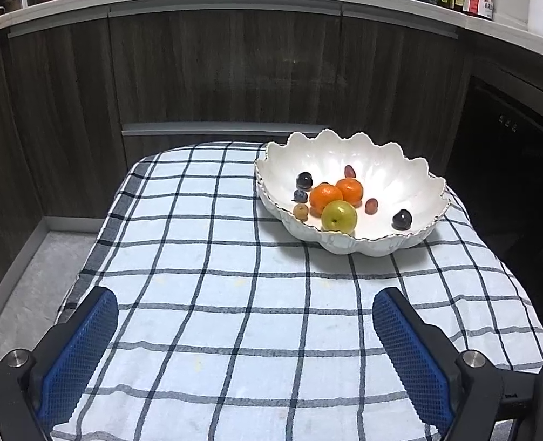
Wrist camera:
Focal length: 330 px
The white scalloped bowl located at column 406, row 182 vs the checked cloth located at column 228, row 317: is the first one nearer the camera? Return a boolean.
false
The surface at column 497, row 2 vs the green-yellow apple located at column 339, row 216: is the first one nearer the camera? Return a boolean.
false
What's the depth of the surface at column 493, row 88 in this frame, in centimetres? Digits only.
67.0
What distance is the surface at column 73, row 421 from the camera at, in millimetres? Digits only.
212
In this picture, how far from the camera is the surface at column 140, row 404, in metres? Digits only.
0.243
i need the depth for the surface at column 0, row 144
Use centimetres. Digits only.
71.5
